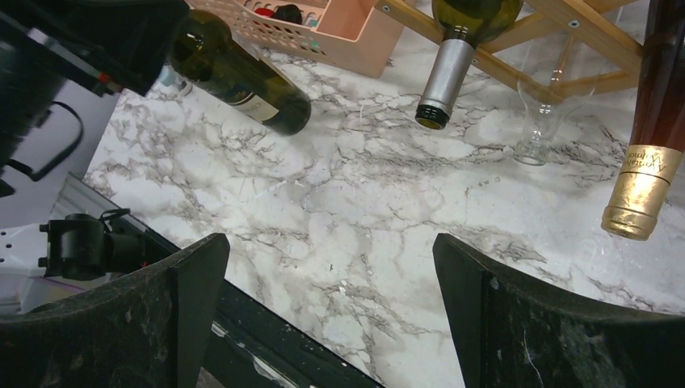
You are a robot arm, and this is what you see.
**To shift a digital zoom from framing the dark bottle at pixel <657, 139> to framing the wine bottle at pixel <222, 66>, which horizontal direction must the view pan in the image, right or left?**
left

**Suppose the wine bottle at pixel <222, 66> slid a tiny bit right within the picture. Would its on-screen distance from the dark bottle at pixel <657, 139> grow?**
no

